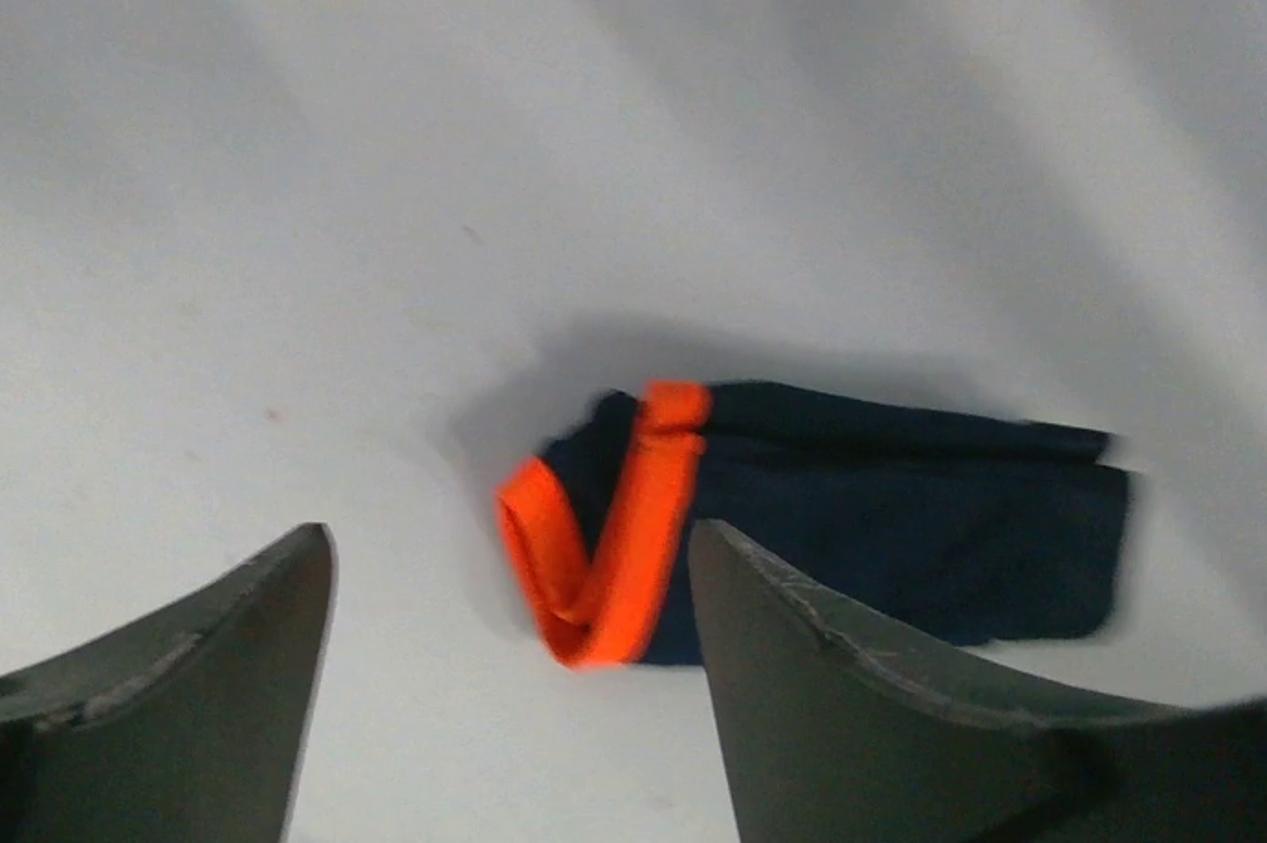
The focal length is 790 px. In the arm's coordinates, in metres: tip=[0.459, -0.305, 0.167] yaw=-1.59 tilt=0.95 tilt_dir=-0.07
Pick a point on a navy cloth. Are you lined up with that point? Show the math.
Navy cloth: at (947, 512)
Going straight down, the gripper lands at: (484, 523)
Offset right in the image ≈ 0.175 m
Offset up in the image ≈ 0.003 m
Image right, in the arm's axes = (cos(yaw), sin(yaw)) = (cos(-1.59), sin(-1.59)) = (-0.019, -1.000)
Image up, in the arm's axes = (-sin(yaw), cos(yaw)) = (1.000, -0.019)
Move = offset right · image right + offset up · image up = 0.175 · (-0.019, -1.000) + 0.003 · (1.000, -0.019) = (0.000, -0.175) m
Target = tip + move = (0.459, -0.305) + (0.000, -0.175) = (0.459, -0.480) m
Length of the move = √(0.000² + (-0.175)²) = 0.175 m
Lined up (within 0.02 m)? 0.175 ≥ 0.02, so no
